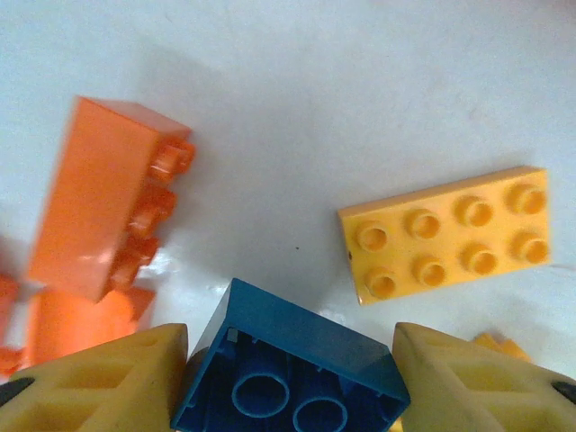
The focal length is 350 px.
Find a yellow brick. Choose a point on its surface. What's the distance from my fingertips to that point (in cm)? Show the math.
Where the fingertips would meet: pixel (291, 342), depth: about 9.4 cm
Yellow brick: pixel (479, 227), depth: about 10.6 cm
Ahead = object depth - fingertip depth = 10.6 - 9.4 = 1.2 cm
Right of the fingertips: about 5.7 cm
Down from the fingertips: about -3.0 cm
Distance = sqrt(ahead^2 + right^2 + down^2) = sqrt(1.2^2 + 5.7^2 + (-3.0)^2) = 6.6 cm
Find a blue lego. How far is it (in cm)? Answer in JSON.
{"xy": [281, 368], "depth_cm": 7.7}
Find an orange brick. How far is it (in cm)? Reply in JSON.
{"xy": [124, 150], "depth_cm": 7.9}
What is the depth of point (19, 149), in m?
0.109
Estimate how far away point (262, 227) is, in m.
0.117
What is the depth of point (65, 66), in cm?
10.3
